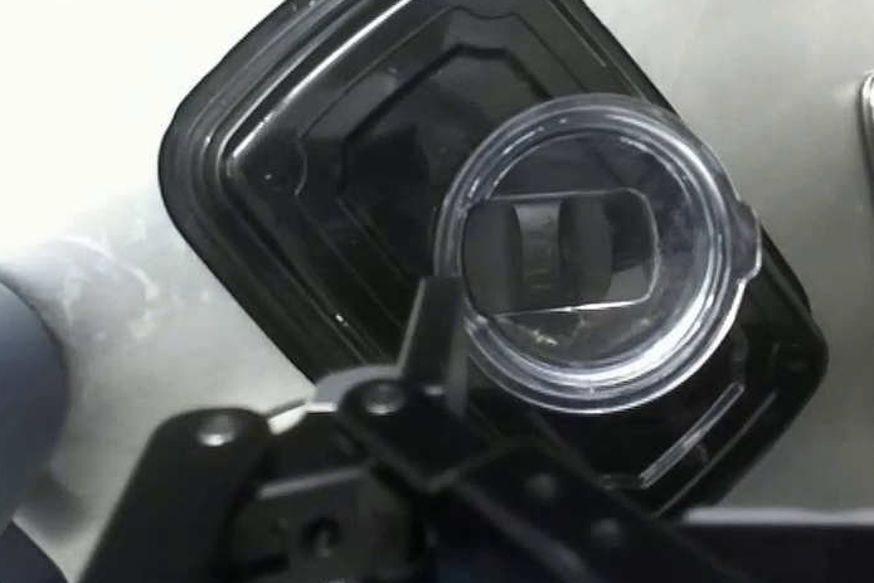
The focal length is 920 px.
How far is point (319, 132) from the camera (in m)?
0.261
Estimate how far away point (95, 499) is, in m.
0.289
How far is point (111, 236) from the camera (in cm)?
28.9
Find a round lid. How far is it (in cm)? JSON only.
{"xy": [597, 241], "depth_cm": 27.1}
